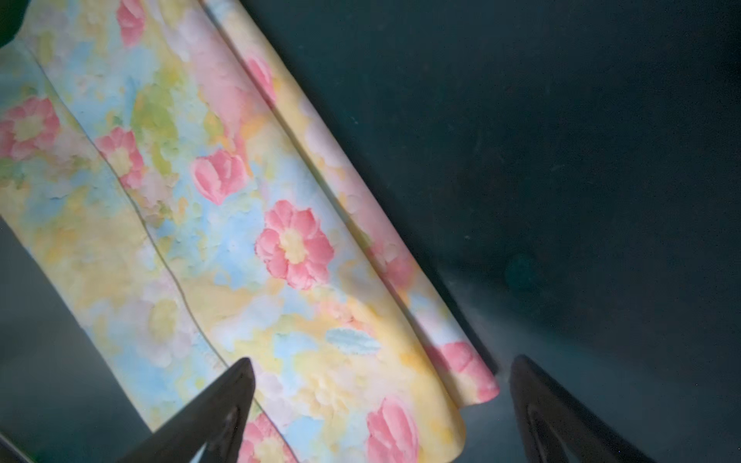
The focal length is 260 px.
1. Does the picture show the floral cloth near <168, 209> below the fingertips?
no
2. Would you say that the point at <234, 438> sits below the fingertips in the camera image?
yes
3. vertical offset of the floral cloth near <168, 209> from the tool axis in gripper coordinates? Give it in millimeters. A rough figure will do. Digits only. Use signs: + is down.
-25
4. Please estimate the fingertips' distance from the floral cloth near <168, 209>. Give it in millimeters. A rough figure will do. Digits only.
157
